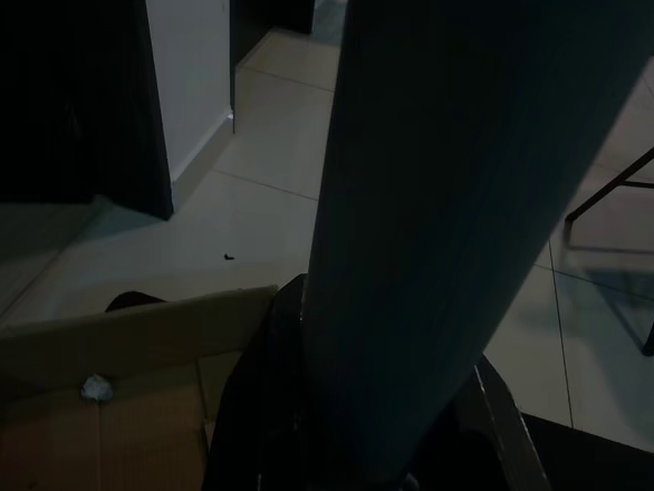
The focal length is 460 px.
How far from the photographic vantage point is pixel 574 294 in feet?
3.459

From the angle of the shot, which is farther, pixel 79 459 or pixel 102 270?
pixel 102 270

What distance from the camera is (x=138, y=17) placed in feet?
2.304

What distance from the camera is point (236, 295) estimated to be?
0.686 metres

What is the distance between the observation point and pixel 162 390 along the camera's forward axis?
750mm

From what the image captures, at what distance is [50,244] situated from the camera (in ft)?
2.985

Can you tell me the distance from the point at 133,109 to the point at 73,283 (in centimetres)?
34.8

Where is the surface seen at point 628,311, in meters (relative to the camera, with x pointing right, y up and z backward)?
(0.699, -0.154, -1.042)

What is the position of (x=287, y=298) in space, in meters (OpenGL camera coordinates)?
(-0.007, -0.009, -0.079)

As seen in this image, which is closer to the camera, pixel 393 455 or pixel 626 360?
pixel 393 455

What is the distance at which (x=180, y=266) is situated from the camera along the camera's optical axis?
923 millimetres

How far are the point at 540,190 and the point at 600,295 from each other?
3.934 ft

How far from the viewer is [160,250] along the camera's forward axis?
3.090 ft

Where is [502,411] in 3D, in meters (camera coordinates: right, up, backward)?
(0.026, -0.025, -0.067)

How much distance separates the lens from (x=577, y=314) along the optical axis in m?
1.013

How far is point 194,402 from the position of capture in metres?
0.742

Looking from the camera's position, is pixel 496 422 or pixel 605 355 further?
pixel 605 355

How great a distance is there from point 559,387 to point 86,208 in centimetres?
105.1

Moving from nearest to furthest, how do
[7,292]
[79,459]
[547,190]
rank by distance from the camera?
[547,190] < [79,459] < [7,292]

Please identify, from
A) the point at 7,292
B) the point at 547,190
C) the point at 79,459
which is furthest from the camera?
the point at 7,292

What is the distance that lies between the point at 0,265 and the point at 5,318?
125 mm

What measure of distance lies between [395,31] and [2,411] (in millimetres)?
849
